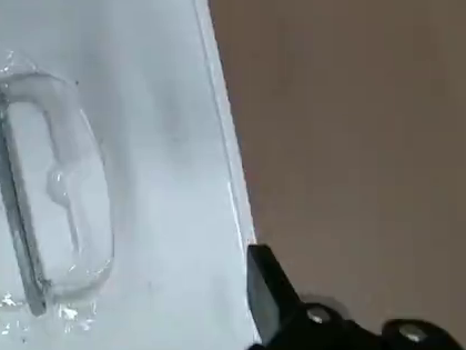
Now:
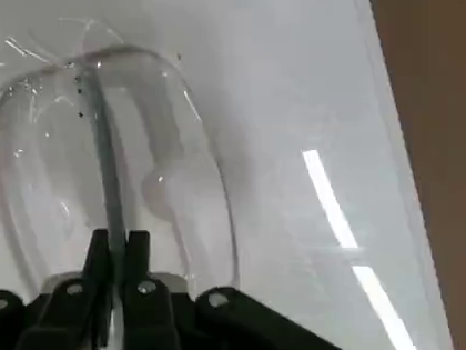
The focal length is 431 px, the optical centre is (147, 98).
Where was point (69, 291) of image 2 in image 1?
on the gripper
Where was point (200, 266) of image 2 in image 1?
[86, 241]
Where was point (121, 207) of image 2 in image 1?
[27, 194]
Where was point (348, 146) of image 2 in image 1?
[195, 155]
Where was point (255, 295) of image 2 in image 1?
[125, 265]
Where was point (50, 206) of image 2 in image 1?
out of view
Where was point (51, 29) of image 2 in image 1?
out of view
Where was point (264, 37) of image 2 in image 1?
[140, 73]
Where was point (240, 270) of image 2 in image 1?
[115, 246]
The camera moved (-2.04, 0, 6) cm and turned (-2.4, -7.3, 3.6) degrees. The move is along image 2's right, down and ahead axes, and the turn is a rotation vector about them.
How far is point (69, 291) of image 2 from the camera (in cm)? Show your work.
Same point in image 1: it moves with the camera, so can't triangulate
Depth ~ 10.7 cm
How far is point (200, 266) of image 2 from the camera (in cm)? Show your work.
Same point in image 1: (86, 241)
Lens distortion: small
Corrected for the turn = (86, 241) rotated by (2.4, 7.3, -3.6) degrees = (150, 222)
Parallax in x = 150 - 200 = -50 px
Pixels from centre = 150 - 147 = 3 px
Depth = (focal length * move right - pixels from centre * move ahead) / parallax = (431 * (-2.04) - 3 * 6) / (-50) = (-879.24 - 18) / (-50) = -897.24 / (-50) = 17.9 cm
